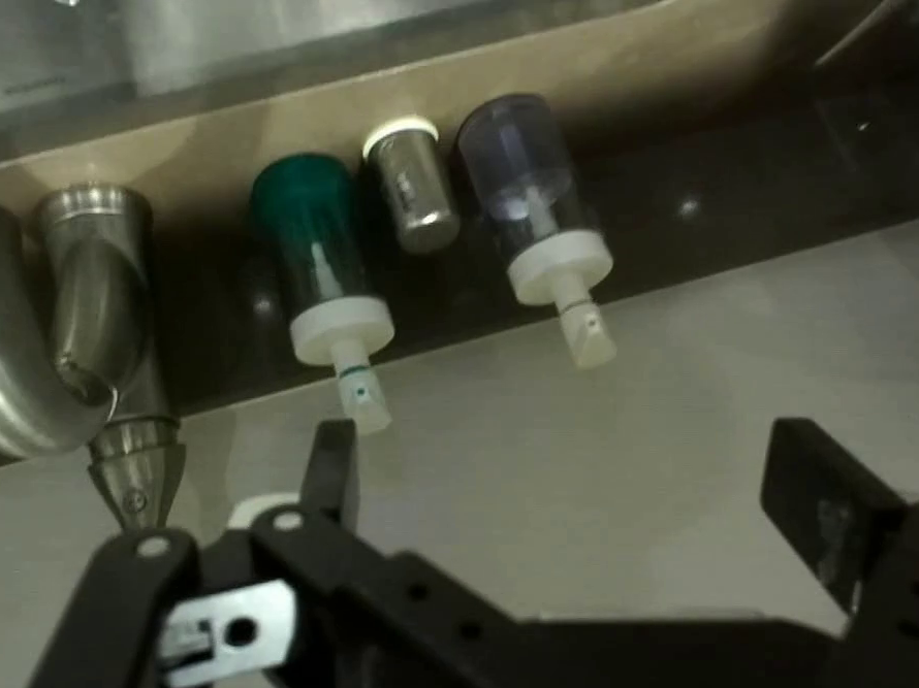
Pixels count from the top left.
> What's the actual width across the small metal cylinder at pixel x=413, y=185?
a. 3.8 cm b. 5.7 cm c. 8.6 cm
a. 3.8 cm
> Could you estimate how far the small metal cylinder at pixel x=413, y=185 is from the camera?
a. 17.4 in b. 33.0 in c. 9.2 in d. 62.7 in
a. 17.4 in
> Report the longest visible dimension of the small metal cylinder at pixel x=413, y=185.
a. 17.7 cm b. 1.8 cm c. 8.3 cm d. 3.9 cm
c. 8.3 cm
